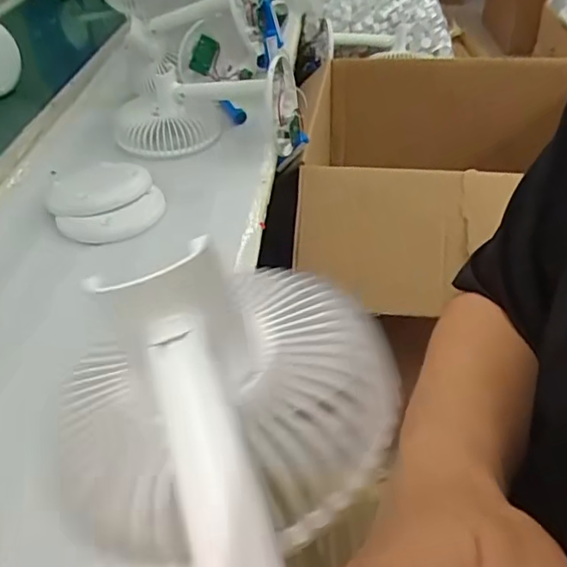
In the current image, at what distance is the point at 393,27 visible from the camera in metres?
1.024

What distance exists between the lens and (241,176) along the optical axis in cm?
66.4

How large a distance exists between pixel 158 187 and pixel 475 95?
55.8 centimetres

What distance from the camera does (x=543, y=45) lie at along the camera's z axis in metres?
1.724

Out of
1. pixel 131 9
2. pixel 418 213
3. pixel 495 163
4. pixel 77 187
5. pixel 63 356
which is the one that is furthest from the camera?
pixel 495 163

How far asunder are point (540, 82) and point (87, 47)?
3.674ft

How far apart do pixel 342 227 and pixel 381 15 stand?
537 millimetres

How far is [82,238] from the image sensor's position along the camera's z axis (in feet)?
1.821

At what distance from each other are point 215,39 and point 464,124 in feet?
1.424

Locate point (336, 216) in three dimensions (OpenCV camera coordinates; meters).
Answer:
(0.062, -0.078, 0.663)

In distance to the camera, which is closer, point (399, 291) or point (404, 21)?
point (399, 291)

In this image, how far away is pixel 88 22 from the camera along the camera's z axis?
146.5 centimetres

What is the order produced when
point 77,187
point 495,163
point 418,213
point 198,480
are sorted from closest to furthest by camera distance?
point 198,480 → point 77,187 → point 418,213 → point 495,163

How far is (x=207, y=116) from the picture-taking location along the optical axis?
2.318 feet

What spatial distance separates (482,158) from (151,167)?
1.934 ft

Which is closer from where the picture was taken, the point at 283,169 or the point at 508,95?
the point at 283,169

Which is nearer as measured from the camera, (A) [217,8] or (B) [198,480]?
(B) [198,480]

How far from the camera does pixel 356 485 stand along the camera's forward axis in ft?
0.588

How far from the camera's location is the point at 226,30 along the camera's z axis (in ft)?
2.336

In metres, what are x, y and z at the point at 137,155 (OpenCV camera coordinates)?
(-0.174, -0.154, 0.676)

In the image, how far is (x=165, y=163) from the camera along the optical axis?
2.209ft

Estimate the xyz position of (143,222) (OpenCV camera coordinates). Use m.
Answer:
(-0.142, -0.061, 0.571)

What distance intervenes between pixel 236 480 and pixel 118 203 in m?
0.482
